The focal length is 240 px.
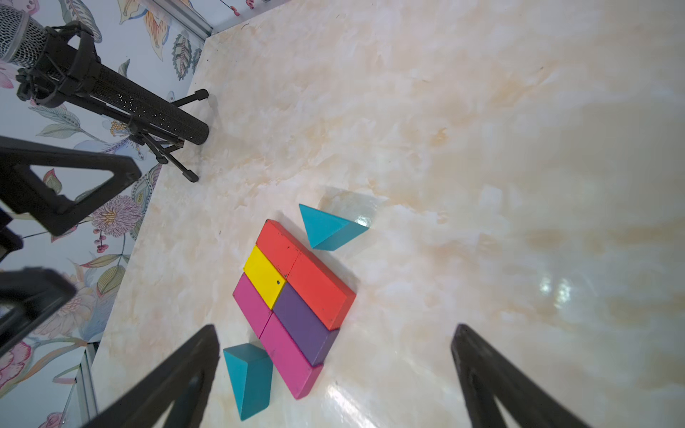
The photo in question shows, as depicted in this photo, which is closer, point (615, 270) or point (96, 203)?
point (615, 270)

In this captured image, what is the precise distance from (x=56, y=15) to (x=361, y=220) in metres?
0.636

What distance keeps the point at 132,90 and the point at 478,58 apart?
39.7 centimetres

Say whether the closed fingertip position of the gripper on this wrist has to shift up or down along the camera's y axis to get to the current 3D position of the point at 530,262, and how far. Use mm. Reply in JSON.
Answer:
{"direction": "up", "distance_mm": 20}

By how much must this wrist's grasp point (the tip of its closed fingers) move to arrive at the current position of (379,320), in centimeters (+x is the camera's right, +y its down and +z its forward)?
(3.2, 2.9, 8.1)

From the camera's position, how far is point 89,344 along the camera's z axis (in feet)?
1.791

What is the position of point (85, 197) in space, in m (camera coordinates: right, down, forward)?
(-0.168, -0.004, 0.161)

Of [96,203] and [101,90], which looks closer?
[96,203]

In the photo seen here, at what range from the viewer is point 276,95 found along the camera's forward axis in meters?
0.319

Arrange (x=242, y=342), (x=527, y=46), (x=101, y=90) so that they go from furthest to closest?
(x=101, y=90) → (x=242, y=342) → (x=527, y=46)

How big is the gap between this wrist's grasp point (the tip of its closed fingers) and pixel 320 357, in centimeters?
11.0

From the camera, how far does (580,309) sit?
12.1 centimetres

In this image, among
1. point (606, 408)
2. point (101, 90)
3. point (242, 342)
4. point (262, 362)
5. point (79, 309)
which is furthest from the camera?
point (79, 309)

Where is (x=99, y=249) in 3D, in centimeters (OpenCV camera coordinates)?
(-51.6, 9.2, 52.5)

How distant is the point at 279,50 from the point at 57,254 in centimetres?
58.2

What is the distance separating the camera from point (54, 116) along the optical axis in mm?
440

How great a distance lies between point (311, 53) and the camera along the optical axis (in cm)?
29.6

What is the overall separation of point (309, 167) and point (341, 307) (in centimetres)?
13.6

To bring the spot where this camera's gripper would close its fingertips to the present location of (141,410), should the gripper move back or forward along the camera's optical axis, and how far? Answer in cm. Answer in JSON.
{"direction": "back", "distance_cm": 3.7}

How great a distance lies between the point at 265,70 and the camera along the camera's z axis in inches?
13.76

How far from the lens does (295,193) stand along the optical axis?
0.258 metres

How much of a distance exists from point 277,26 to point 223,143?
0.182m

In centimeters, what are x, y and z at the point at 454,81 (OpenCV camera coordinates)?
(9.3, -8.9, 18.4)

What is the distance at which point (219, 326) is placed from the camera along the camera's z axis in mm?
282

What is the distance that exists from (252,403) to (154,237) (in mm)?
376

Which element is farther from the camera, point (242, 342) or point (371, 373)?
point (242, 342)

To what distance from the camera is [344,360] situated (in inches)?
7.29
